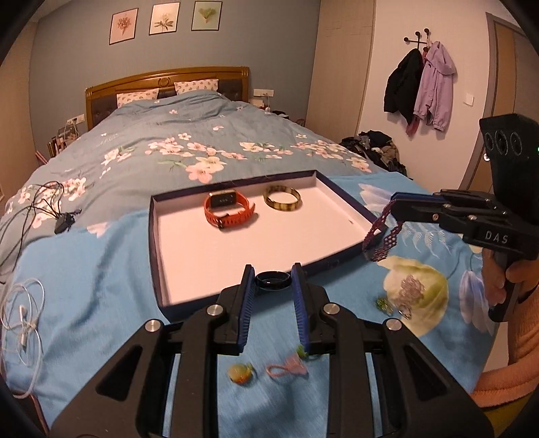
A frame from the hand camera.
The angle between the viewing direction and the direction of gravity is 52 deg.
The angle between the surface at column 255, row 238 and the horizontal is 1 deg.
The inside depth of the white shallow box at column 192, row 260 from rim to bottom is 1.0 in.
